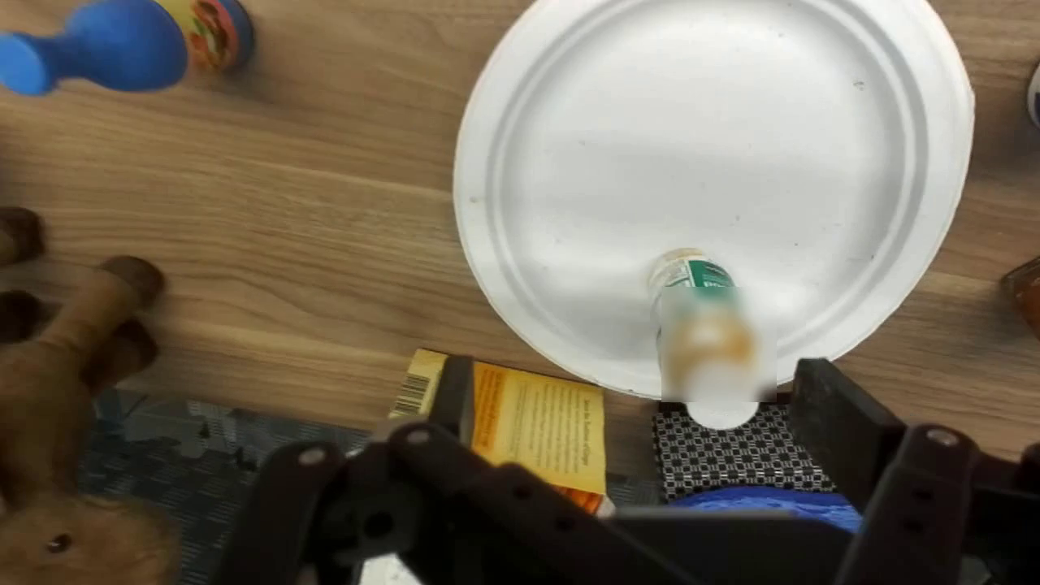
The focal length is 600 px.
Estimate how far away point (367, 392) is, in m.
0.368
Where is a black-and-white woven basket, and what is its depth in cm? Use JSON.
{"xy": [730, 459], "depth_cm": 29.7}
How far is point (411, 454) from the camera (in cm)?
10.9
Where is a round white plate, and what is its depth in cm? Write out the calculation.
Position in the image: (699, 122)
Opposite edges: (455, 214), (954, 214)
Size in the image = 954 - 455 = 499 px
Real size ≈ 21.7 cm
Depth = focal length × real size / size in the image = 600 × 21.7 / 499 = 26.1 cm
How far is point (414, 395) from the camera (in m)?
0.310
